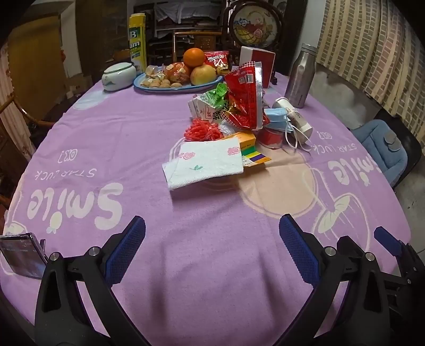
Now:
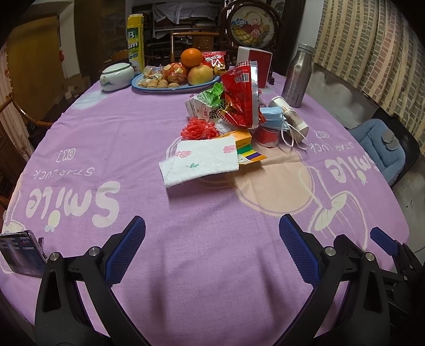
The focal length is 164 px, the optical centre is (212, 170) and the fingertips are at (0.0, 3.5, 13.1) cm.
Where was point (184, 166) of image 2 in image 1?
[187, 168]
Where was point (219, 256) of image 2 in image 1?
[223, 259]
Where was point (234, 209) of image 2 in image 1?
[238, 212]
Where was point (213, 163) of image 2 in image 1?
[217, 165]
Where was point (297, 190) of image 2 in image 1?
[301, 192]
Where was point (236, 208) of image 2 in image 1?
[240, 210]
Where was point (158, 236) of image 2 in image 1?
[162, 239]
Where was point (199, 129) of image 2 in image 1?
[203, 130]
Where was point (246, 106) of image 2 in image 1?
[250, 107]
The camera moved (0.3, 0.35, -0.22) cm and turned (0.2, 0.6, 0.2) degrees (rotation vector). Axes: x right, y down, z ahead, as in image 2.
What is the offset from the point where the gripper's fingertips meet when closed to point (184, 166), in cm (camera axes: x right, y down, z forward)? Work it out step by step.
Match in image 1: (187, 168)
Lens distortion: small
Corrected for the turn = (187, 168) rotated by (-0.2, -0.6, -0.2) degrees = (185, 169)
Disparity in y = 169 - 166 = 3 px, too small to triangulate
Depth ~ 20.6 cm
Right of the camera = (x - centre x) * depth / focal length = (184 - 212) * 20.6 / 164 = -3.5 cm
Down from the camera = (y - centre y) * depth / focal length = (166 - 170) * 20.6 / 164 = -0.5 cm
From the fingertips = (right, down, depth) - fingertips = (-3.5, -0.5, 20.6) - (0.0, 3.5, 13.1) = (-3.5, -4.0, 7.5) cm
Between the fingers? no
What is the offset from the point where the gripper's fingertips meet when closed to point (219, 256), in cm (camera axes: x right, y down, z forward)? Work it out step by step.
Match in image 1: (223, 259)
Lens distortion: too large to triangulate
Depth ~ 16.4 cm
Right of the camera ~ 0.8 cm
Down from the camera ~ 9.4 cm
From the fingertips = (right, down, depth) - fingertips = (0.8, 9.4, 16.4) - (0.0, 3.5, 13.1) = (0.8, 5.9, 3.3) cm
Between the fingers? no
